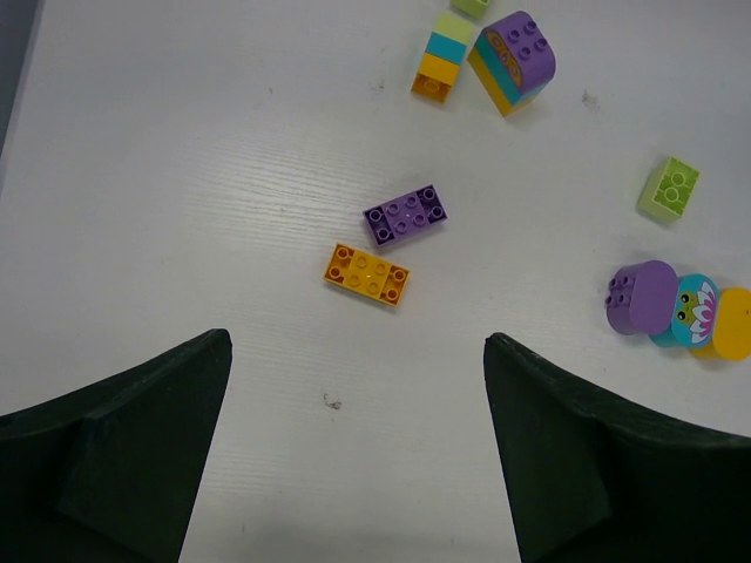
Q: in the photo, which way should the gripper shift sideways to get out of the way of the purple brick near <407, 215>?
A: left
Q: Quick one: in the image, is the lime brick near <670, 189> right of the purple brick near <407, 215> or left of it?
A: right
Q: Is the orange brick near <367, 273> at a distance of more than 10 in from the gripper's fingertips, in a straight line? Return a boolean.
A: false
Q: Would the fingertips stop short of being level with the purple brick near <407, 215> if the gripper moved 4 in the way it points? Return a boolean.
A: true
